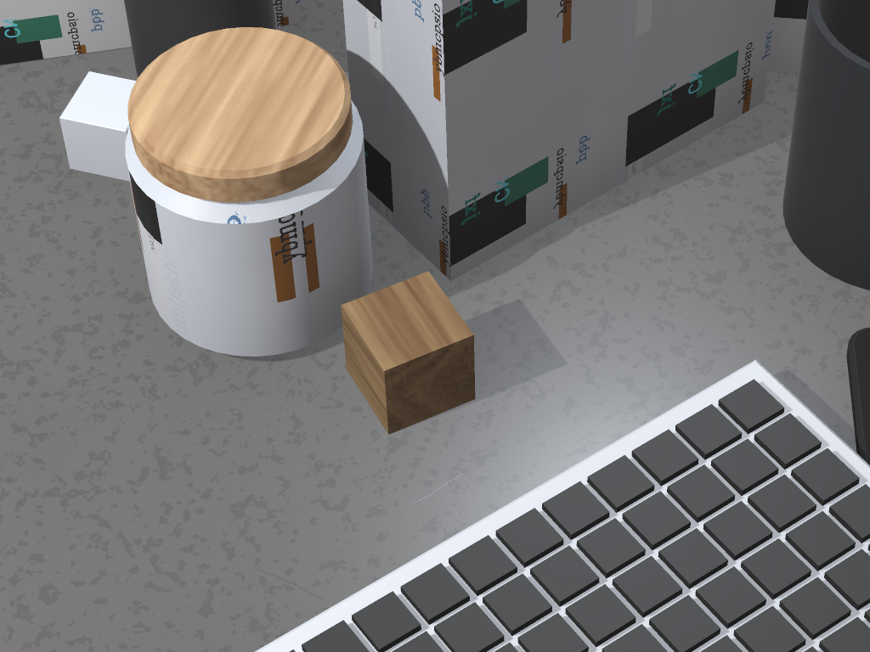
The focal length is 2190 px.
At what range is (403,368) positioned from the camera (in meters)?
0.751

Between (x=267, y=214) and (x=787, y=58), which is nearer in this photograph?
(x=267, y=214)

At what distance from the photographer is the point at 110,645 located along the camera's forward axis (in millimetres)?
717

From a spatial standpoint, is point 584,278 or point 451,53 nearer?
point 451,53

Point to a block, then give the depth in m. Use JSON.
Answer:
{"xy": [98, 126], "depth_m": 0.843}

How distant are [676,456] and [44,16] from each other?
1.091ft

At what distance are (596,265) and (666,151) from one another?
64 mm

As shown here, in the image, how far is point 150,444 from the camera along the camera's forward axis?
2.535ft

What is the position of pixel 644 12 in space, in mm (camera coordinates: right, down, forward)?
(76, -114, 793)

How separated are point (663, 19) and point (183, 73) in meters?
0.178

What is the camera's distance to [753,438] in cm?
74.9

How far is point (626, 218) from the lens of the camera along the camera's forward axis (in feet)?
2.757

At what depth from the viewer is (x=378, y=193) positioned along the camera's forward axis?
0.836 metres

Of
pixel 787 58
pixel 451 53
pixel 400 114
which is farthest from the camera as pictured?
pixel 787 58

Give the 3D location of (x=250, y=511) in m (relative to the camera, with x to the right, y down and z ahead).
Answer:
(-0.063, 0.064, 0.752)

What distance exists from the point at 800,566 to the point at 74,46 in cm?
38.6

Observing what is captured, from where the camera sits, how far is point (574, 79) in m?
0.791

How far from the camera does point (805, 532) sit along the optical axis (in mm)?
718
